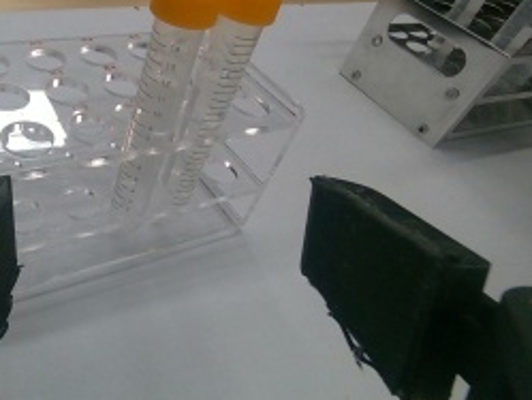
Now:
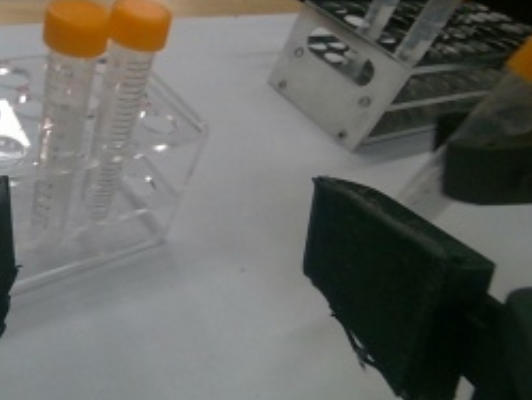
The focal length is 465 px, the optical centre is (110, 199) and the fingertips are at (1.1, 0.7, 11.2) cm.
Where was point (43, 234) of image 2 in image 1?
[123, 218]
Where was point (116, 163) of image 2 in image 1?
[207, 146]
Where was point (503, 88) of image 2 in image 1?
out of view
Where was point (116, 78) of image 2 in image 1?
[219, 54]
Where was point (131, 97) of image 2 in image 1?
[232, 75]
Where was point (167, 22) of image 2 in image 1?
out of view
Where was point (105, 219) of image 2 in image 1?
[186, 205]
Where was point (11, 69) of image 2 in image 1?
[94, 47]
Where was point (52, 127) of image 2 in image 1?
[145, 105]
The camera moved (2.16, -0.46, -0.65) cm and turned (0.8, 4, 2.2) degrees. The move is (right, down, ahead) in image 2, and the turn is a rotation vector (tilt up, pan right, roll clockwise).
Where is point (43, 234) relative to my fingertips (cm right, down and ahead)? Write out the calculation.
Same point in image 1: (123, 218)
Lens distortion: small
Without the rotation = (123, 218) rotated by (-0.8, -4, -2.2) degrees = (91, 225)
Shift in x = 91 - 43 = 48 px
Pixels from centre = 91 - 110 = -19 px
Depth = (focal length * move right - pixels from centre * move ahead) / shift = (465 * 2.16 - (-19) * (-0.65)) / 48 = (1004.4 - 12.35) / 48 = 992.05 / 48 = 20.7 cm
Right of the camera = (x - centre x) * depth / focal length = (43 - 110) * 20.7 / 465 = -3.0 cm
Down from the camera = (y - centre y) * depth / focal length = (234 - 199) * 20.7 / 465 = 1.6 cm
From the fingertips = (right, down, depth) - fingertips = (-3.0, 1.6, 20.7) - (1.1, 0.7, 11.2) = (-4.1, 0.9, 9.5) cm
Is that point where the fingertips would close? no
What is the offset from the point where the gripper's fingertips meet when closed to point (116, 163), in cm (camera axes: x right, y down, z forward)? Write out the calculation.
Same point in image 1: (207, 146)
Lens distortion: small
Without the rotation = (207, 146) rotated by (-0.8, -4, -2.2) degrees = (171, 150)
Shift in x = 171 - 116 = 55 px
Pixels from centre = 171 - 110 = 61 px
Depth = (focal length * move right - pixels from centre * move ahead) / shift = (465 * 2.16 - 61 * (-0.65)) / 55 = (1004.4 - (-39.65)) / 55 = 1044.05 / 55 = 19.0 cm
Right of the camera = (x - centre x) * depth / focal length = (116 - 110) * 19.0 / 465 = 0.2 cm
Down from the camera = (y - centre y) * depth / focal length = (163 - 199) * 19.0 / 465 = -1.5 cm
From the fingertips = (right, down, depth) - fingertips = (0.2, -1.5, 19.0) - (1.1, 0.7, 11.2) = (-0.9, -2.2, 7.8) cm
Is that point where the fingertips would close? no
